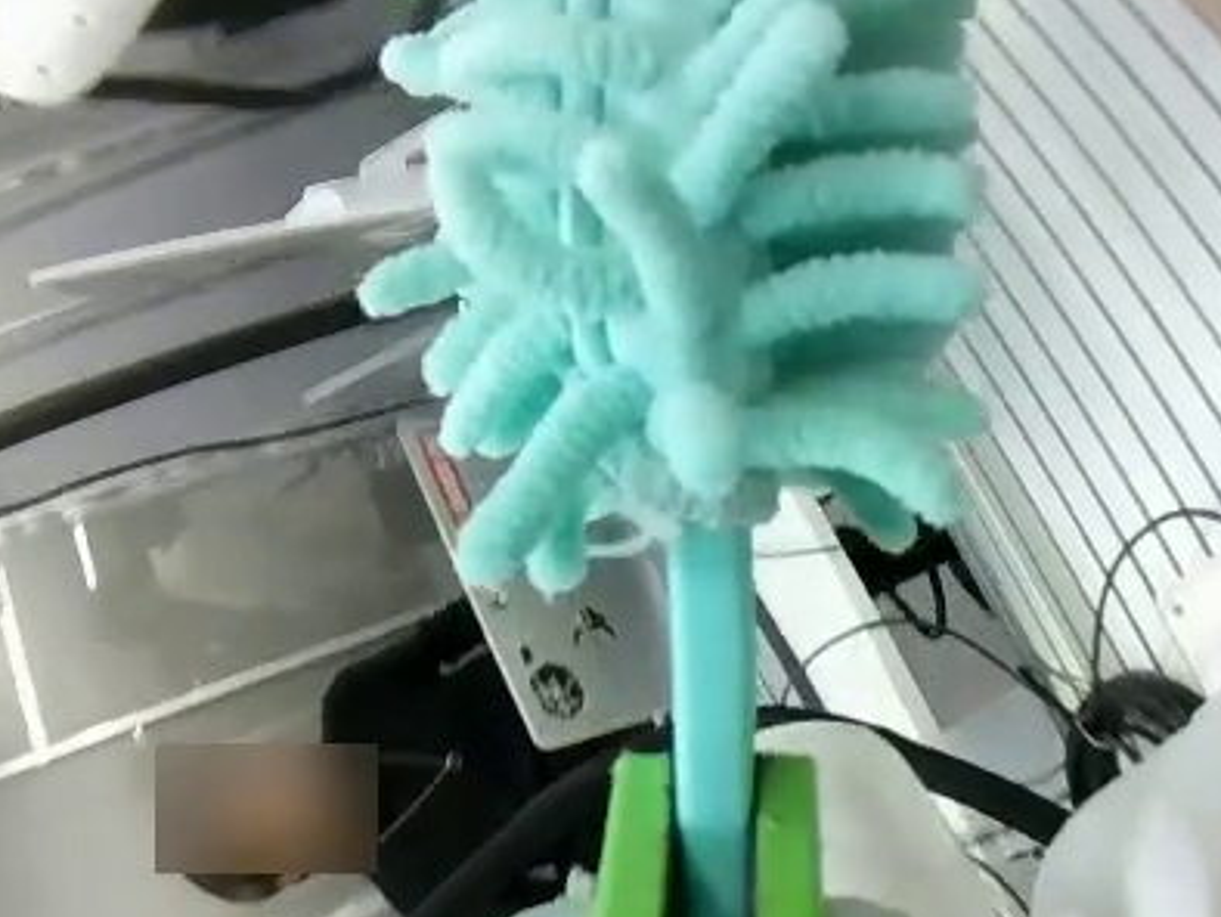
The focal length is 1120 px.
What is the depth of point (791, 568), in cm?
84.5
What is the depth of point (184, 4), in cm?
228.8
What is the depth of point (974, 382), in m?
0.735
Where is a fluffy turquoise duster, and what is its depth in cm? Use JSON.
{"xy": [698, 171], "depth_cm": 10.4}
